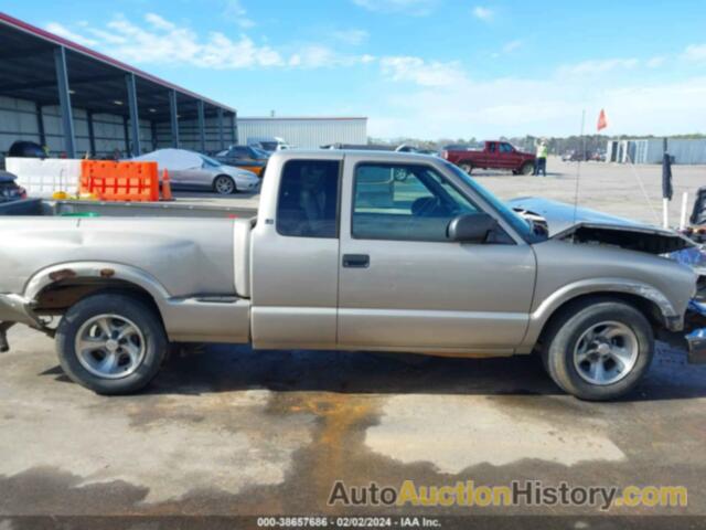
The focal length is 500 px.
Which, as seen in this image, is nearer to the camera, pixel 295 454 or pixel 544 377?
pixel 295 454

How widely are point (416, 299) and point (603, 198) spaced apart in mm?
16915

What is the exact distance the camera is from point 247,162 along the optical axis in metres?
23.1

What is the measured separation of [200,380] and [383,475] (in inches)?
76.0

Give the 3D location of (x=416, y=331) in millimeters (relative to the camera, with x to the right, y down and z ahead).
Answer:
(470, 494, 3699)

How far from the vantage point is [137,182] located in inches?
579

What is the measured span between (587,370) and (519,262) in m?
1.07

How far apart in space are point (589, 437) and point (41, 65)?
89.6 ft

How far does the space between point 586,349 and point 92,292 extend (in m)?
3.81

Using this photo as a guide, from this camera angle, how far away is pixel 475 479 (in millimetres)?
2936

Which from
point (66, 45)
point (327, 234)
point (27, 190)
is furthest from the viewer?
point (66, 45)

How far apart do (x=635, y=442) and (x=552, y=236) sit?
4.97 feet

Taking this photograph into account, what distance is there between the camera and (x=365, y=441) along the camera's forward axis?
10.9ft

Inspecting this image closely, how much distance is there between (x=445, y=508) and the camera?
2695 mm

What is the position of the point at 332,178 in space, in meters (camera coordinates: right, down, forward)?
(-0.15, -0.64, 3.67)

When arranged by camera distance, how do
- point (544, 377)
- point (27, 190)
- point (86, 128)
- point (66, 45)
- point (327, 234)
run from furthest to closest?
point (86, 128)
point (66, 45)
point (27, 190)
point (544, 377)
point (327, 234)

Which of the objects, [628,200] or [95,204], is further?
[628,200]

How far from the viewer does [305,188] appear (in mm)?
3676

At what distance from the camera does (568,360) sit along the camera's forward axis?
375cm

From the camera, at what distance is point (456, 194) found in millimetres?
3773

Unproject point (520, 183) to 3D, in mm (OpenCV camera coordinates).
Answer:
(8324, -4038, 24891)

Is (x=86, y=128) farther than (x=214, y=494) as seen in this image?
Yes

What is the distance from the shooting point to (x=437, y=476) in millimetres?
2953
